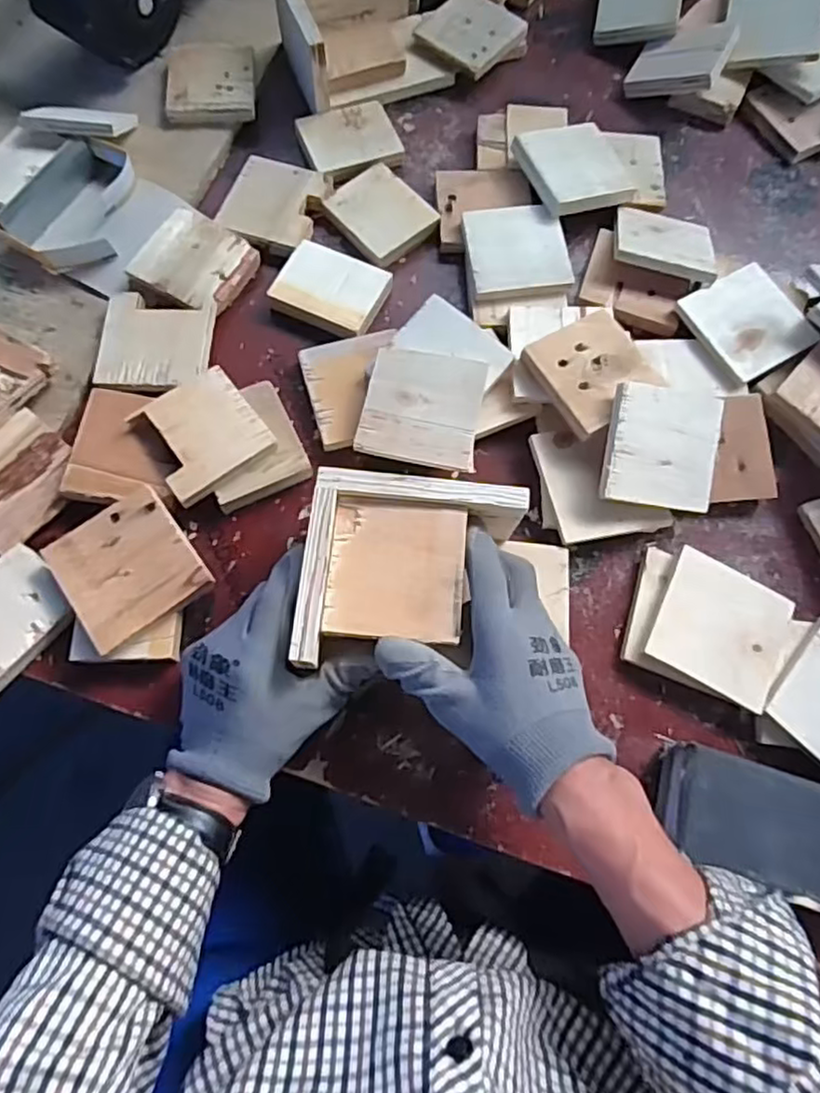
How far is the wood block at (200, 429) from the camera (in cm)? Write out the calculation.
Edges: (168, 487), (259, 417)
Real size ~ 9.0 cm
Size in the image = sqrt((259 - 168)**2 + (487 - 417)**2) = 115 px
Focal length ~ 670 px
Depth = focal length * real size / size in the image = 670 * 9.0 / 115 = 52.4 cm
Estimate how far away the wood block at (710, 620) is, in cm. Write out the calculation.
Edges: (662, 596), (786, 656)
Real size ~ 10.1 cm
Size in the image = sqrt((786 - 662)**2 + (656 - 596)**2) = 138 px
Depth = focal length * real size / size in the image = 670 * 10.1 / 138 = 49.0 cm
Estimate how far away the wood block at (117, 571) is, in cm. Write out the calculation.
Edges: (69, 606), (183, 531)
Real size ~ 9.8 cm
Size in the image = sqrt((183 - 69)**2 + (606 - 531)**2) = 136 px
Depth = focal length * real size / size in the image = 670 * 9.8 / 136 = 48.3 cm
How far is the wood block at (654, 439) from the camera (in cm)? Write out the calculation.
Edges: (669, 386), (649, 507)
Real size ~ 9.5 cm
Size in the image = sqrt((669 - 649)**2 + (507 - 386)**2) = 123 px
Depth = focal length * real size / size in the image = 670 * 9.5 / 123 = 51.7 cm
